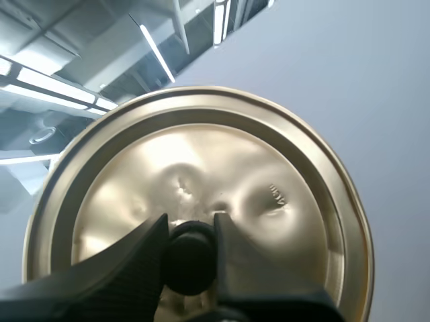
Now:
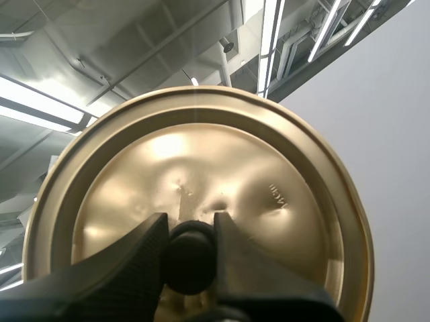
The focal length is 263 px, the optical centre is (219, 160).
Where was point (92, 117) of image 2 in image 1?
[23, 67]
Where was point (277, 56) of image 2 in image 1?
[233, 4]
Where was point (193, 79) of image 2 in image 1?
[142, 26]
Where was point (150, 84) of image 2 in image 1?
[92, 30]
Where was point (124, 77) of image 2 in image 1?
[58, 20]
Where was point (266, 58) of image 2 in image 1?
[221, 6]
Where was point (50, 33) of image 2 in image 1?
out of view
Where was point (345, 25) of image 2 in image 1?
out of view
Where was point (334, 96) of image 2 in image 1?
[283, 33]
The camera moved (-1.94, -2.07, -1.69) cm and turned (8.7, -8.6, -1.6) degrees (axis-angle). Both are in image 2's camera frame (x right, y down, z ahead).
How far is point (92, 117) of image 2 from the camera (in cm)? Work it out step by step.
Same point in image 1: (23, 67)
Lens distortion: small
Without the rotation = (23, 67) rotated by (-8.7, 8.6, 1.6) degrees = (86, 112)
Shift in x = 86 - 92 = -6 px, too small to triangulate
Estimated depth: about 112.9 cm
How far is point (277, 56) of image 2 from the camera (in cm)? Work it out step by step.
Same point in image 1: (233, 4)
Lens distortion: small
Without the rotation = (233, 4) rotated by (-8.7, 8.6, 1.6) degrees = (274, 52)
Shift in y = 52 - 56 = -4 px, too small to triangulate
Estimated depth: about 184.6 cm
